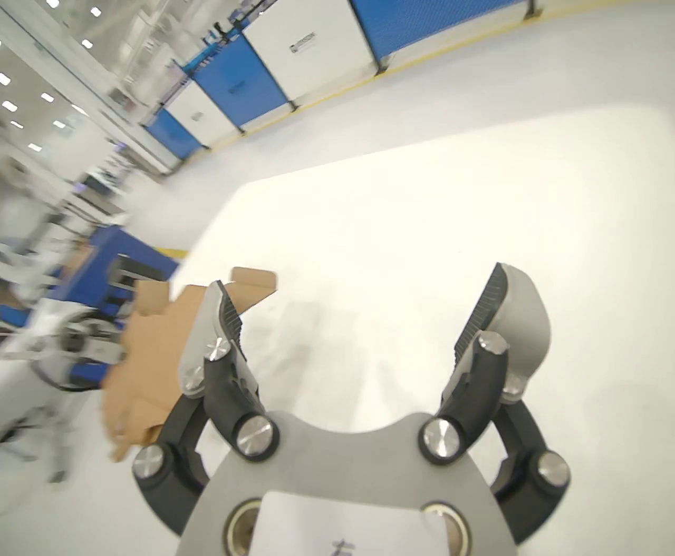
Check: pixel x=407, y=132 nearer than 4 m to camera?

Yes

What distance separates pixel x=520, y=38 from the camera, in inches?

74.1 in

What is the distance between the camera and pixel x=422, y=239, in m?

0.358 m

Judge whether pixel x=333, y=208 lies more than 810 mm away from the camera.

No

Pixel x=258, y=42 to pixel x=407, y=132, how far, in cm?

288.9 cm

